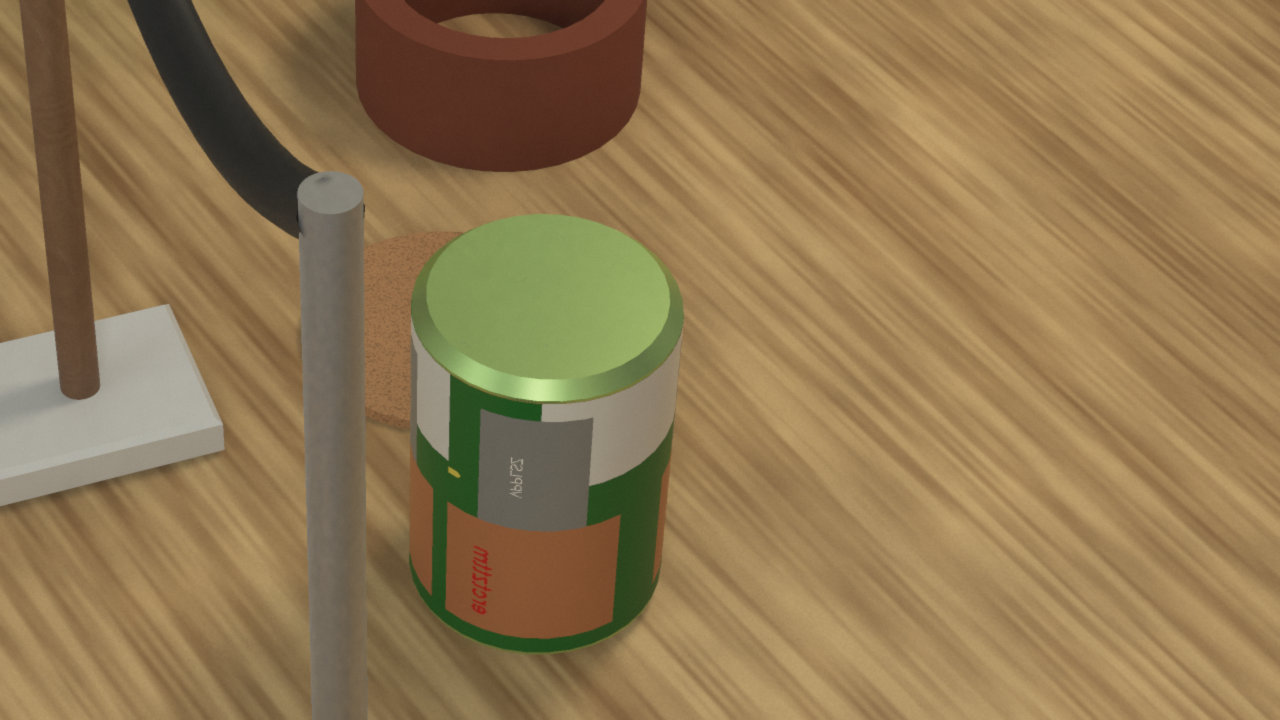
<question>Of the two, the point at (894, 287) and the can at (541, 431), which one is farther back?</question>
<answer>The point at (894, 287) sits farther back.</answer>
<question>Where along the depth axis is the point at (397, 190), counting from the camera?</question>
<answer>Somewhere near 101.0 cm.</answer>
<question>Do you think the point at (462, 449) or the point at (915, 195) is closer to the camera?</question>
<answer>The point at (462, 449) is nearer.</answer>
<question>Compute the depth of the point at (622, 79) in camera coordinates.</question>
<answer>Depth: 102.2 cm.</answer>
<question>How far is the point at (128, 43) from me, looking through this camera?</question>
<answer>Maybe 105.8 cm.</answer>
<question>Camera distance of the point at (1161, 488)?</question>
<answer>Somewhere near 93.0 cm.</answer>
